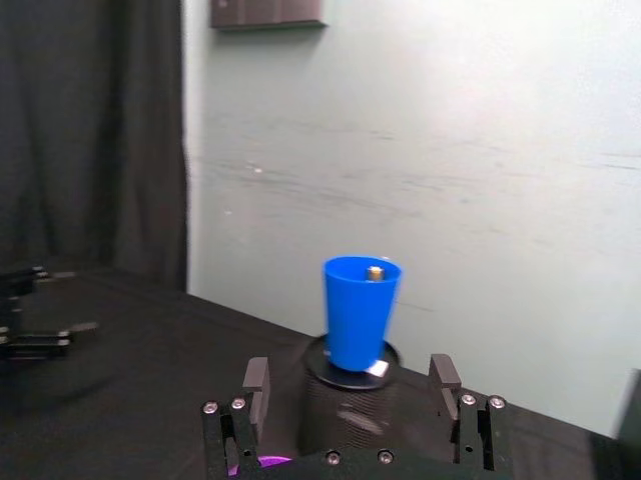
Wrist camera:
Prompt: Does the surface at (143, 457) sit beyond the 200 mm mark from the camera?
Response: yes

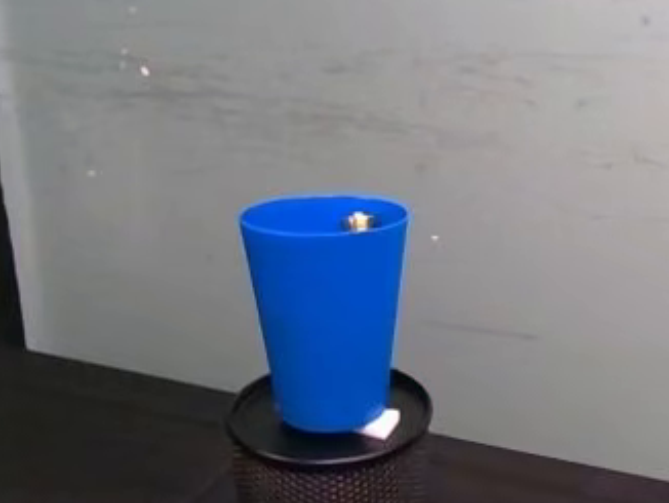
Prompt: Does the surface at (146, 122) sit beyond the 1700 mm mark from the camera?
Response: no

